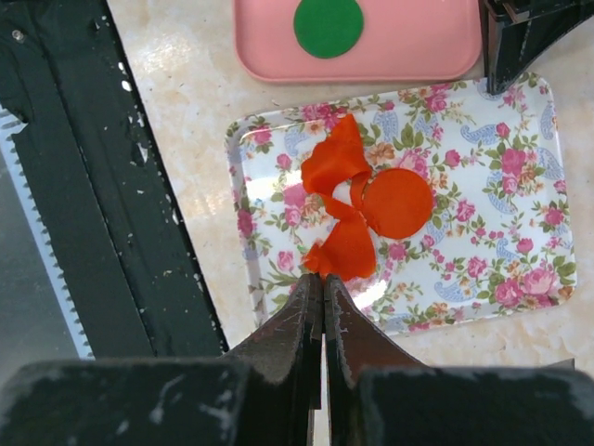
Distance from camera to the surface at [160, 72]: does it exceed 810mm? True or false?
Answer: false
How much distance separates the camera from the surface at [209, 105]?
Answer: around 37.5cm
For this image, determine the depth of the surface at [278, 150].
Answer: around 37.2cm
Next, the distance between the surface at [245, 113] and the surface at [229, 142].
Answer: around 3.0cm
